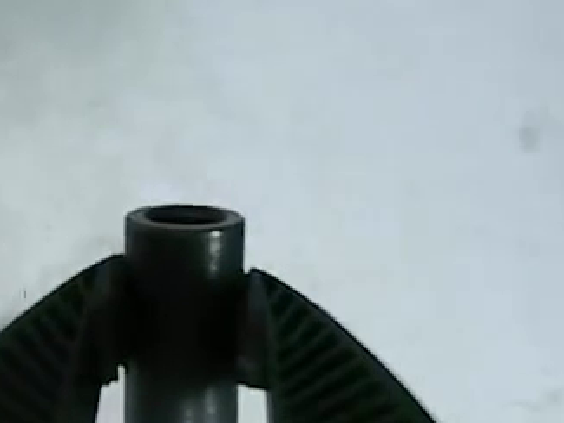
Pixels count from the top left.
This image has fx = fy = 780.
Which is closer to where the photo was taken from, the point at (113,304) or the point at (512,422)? the point at (113,304)
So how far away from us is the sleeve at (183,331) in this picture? 127 mm
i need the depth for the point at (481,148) 281 mm
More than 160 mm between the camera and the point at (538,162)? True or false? true
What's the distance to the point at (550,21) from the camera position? 301 mm
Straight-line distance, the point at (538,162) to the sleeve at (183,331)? 205 mm
